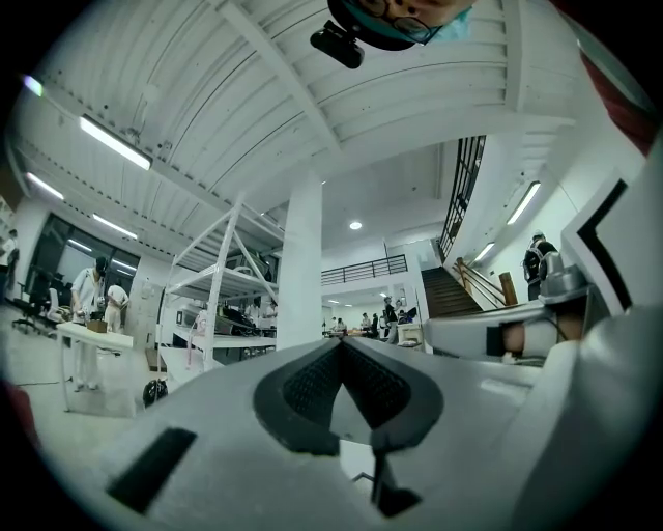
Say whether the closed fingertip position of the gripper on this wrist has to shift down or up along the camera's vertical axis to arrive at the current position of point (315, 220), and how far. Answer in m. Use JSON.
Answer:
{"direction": "up", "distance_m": 0.470}

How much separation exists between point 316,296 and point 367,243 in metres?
7.60

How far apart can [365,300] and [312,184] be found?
24.055 ft

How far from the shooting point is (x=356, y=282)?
7560 millimetres

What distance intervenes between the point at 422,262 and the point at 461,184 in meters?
5.20

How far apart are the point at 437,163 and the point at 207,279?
708.6 cm

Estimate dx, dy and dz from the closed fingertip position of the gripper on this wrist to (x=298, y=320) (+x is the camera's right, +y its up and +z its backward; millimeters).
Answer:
(-267, -314, -865)

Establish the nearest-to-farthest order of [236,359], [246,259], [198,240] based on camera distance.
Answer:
1. [246,259]
2. [198,240]
3. [236,359]

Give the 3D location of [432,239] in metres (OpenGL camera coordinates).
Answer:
(5.321, 1.473, -8.007)

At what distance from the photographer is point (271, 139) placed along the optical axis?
54.37 inches

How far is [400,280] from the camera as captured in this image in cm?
674.7

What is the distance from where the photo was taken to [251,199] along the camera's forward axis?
2097mm

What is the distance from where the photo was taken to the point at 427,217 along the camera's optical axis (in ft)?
22.04

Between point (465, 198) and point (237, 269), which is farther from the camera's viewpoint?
point (465, 198)

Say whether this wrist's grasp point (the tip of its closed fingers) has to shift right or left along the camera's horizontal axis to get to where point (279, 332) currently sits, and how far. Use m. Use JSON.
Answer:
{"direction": "left", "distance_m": 0.414}

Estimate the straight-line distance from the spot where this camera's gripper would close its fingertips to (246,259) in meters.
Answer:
1.15

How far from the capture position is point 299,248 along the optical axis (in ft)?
3.86

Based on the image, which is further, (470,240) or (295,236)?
(470,240)

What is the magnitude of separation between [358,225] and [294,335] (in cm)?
710.9

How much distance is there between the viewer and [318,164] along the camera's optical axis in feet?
5.23

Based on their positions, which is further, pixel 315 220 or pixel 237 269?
pixel 315 220

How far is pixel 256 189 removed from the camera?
6.645 ft

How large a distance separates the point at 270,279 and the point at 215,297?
22.70 inches

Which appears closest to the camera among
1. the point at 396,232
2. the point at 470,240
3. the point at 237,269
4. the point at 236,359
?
the point at 237,269

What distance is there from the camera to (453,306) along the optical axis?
11.924 ft

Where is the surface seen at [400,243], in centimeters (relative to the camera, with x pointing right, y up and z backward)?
(349.0, 123.2, -840.4)

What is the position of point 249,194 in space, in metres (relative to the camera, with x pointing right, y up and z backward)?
(-1.373, 1.089, -2.096)
